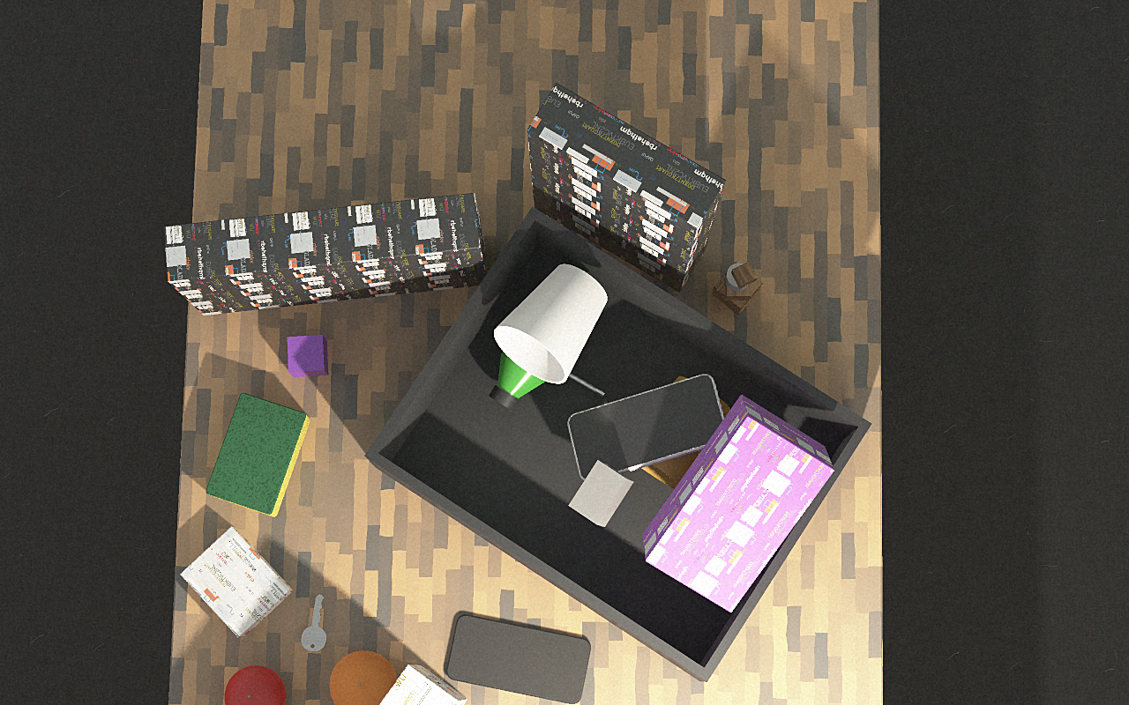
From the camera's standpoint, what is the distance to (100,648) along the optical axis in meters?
2.956

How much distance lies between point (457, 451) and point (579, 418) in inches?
5.80

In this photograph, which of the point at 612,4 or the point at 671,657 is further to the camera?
the point at 612,4

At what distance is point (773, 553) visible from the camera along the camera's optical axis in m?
2.030

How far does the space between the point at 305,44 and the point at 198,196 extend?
0.659 feet

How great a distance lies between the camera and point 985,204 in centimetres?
305.1

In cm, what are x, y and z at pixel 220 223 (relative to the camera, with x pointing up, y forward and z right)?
(12.5, 196.1, -33.3)

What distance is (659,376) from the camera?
6.963 ft

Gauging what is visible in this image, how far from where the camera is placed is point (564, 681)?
6.786 ft

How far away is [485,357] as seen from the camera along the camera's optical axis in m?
2.127

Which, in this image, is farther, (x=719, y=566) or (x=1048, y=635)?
(x=1048, y=635)

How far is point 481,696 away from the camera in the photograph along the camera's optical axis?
6.807 ft

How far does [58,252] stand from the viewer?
3.049 m

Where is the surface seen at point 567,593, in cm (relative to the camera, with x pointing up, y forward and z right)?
(-24.6, 206.9, 0.3)

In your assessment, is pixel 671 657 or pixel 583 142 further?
pixel 671 657

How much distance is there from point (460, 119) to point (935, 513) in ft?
3.766

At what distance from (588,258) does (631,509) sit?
0.875 ft
